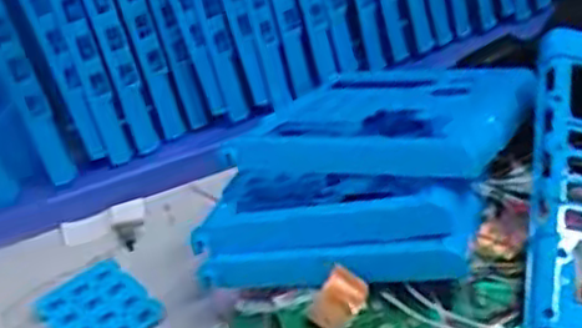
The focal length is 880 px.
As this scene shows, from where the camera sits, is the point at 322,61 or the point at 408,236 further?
the point at 322,61

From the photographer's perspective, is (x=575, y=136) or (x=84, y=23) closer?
(x=575, y=136)

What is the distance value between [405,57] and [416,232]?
0.235 metres

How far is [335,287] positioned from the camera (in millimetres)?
400

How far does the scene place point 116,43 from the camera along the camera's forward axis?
20.31 inches

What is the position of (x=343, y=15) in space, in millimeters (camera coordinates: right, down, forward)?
(34, -97, 576)

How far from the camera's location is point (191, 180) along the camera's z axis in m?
0.571

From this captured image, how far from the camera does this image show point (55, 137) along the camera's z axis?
534 millimetres

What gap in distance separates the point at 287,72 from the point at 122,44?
10.9 centimetres

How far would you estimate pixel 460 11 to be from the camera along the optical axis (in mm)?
610

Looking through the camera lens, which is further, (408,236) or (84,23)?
(84,23)

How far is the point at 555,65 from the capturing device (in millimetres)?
439

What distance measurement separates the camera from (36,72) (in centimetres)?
50.0

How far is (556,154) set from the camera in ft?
1.362

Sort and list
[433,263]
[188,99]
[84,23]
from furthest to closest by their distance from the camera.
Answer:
[188,99]
[84,23]
[433,263]

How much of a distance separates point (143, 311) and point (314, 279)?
11.3 cm

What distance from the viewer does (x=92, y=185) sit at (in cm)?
54.2

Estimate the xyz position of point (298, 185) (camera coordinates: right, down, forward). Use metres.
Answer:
(0.004, 0.011, 0.455)

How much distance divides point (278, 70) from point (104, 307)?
18.6 centimetres

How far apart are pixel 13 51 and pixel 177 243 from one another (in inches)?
5.71

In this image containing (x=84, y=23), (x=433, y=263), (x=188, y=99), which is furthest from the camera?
(x=188, y=99)

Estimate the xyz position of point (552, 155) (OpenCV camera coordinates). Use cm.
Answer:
(12.4, -0.4, 41.5)

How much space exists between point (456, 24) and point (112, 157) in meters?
0.253
